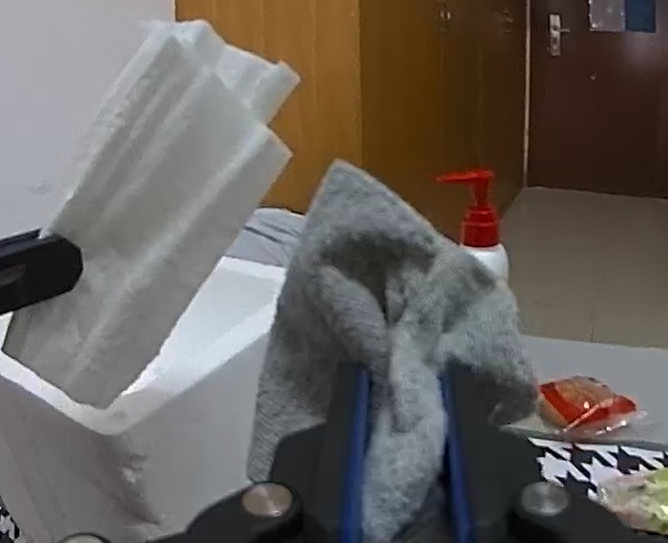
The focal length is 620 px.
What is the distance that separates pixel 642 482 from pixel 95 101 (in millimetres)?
1490

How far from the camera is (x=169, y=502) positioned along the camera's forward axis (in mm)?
251

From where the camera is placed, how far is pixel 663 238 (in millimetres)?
2875

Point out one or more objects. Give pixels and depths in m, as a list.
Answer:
- grey cloth [393, 304]: 0.121 m

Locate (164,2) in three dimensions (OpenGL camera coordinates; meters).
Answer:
(-0.503, 0.757, -1.599)

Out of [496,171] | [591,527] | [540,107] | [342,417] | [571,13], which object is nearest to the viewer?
[591,527]

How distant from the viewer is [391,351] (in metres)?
0.117

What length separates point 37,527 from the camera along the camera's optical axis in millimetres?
328

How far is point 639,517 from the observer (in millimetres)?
326

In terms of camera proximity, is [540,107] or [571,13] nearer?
[571,13]

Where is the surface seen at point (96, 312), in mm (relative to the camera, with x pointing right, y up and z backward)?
(-81, -15, -199)

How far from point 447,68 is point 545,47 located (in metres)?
1.779

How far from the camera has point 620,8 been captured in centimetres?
320.4

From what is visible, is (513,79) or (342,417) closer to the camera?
(342,417)

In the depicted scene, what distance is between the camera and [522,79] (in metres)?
3.574

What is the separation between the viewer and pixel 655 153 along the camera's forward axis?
3.428 m

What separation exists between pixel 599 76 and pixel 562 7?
1.626 feet

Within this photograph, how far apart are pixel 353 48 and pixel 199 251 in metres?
1.370
